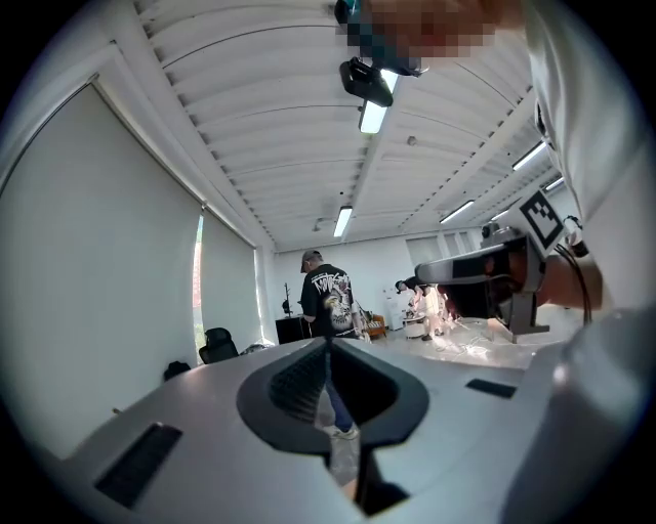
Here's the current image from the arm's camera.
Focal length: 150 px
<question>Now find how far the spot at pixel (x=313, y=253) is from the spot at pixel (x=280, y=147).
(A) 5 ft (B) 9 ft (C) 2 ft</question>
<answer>(A) 5 ft</answer>
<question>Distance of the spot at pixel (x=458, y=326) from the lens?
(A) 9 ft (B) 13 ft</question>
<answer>(A) 9 ft</answer>
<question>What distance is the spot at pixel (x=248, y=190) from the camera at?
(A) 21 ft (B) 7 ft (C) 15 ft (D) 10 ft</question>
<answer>(B) 7 ft</answer>
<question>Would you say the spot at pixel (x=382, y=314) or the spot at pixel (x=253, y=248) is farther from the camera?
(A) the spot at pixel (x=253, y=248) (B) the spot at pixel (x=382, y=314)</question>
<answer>(B) the spot at pixel (x=382, y=314)</answer>
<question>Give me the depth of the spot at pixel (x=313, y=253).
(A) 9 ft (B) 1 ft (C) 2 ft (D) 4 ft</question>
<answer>(D) 4 ft</answer>
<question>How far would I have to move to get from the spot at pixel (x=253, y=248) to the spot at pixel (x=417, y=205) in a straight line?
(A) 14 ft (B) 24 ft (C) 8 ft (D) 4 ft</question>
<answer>(A) 14 ft</answer>
